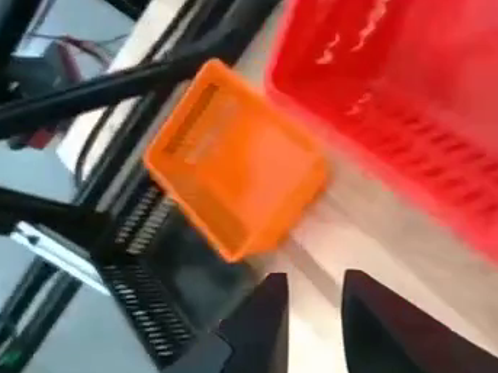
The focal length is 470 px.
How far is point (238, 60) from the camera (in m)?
0.46
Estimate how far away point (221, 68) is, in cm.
40.8
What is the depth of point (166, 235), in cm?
46.5
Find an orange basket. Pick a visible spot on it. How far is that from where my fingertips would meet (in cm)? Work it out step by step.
Where the fingertips would meet: pixel (311, 290), depth ≈ 10.9 cm
Orange basket: pixel (234, 160), depth ≈ 43.3 cm
Forward = object depth - fingertip depth = 43.3 - 10.9 = 32.4 cm
Right of the fingertips ≈ -4.0 cm
Down from the fingertips ≈ -6.4 cm
Total distance = sqrt(forward^2 + right^2 + down^2) = sqrt(32.4^2 + (-4.0)^2 + (-6.4)^2) = 33.3 cm
